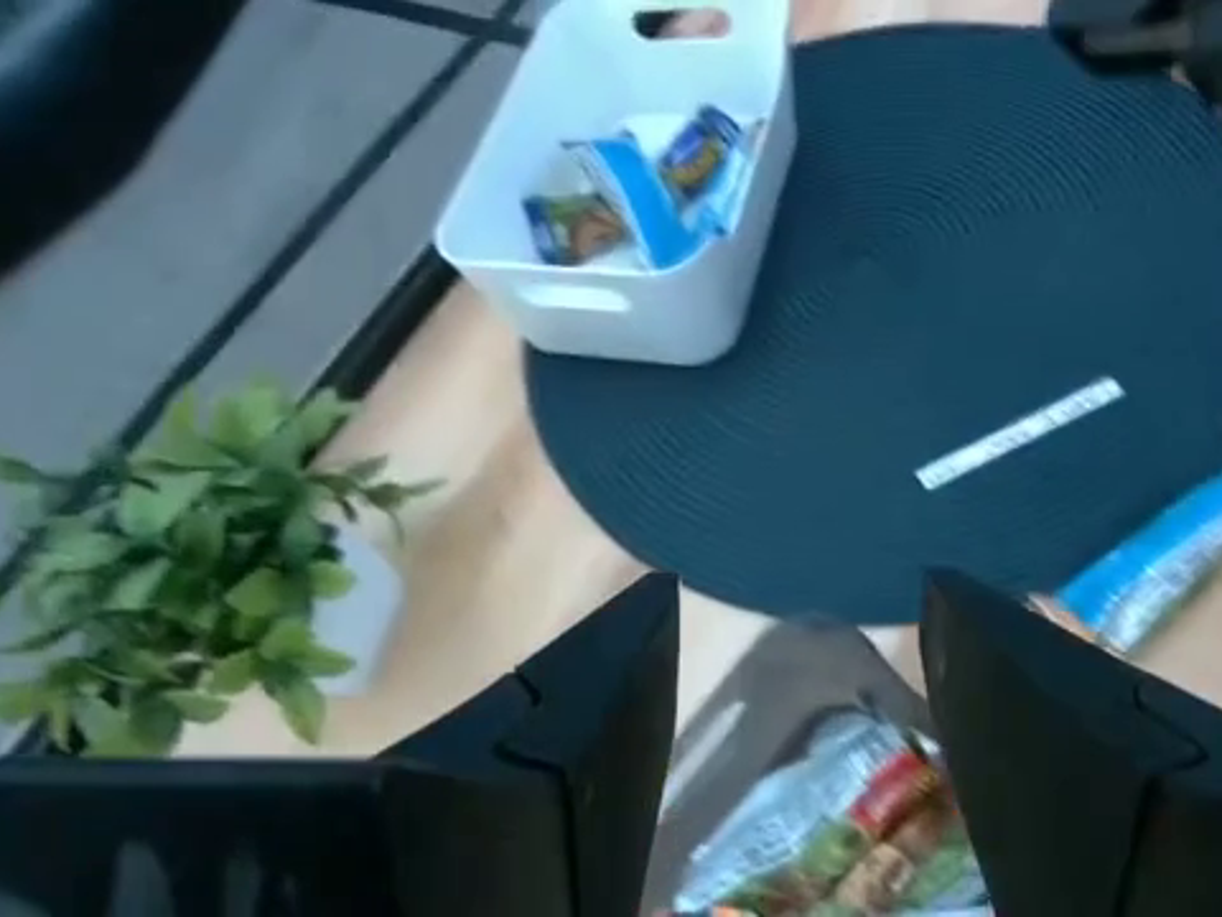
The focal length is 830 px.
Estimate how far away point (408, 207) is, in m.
1.89
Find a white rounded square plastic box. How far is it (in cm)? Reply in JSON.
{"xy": [617, 314], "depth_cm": 39.7}
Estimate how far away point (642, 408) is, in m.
0.42
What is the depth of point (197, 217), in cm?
205.3
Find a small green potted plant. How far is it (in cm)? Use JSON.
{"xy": [189, 569], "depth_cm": 27.4}
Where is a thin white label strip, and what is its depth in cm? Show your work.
Pixel: (1098, 393)
Edge pixels: (921, 481), (1117, 385)
Size in the image = √((1117 − 921)² + (481 − 385)²) = 218 px
Real size ≈ 9.8 cm
Depth = focal length × real size ÷ size in the image = 830 × 9.8 ÷ 218 = 37.3 cm
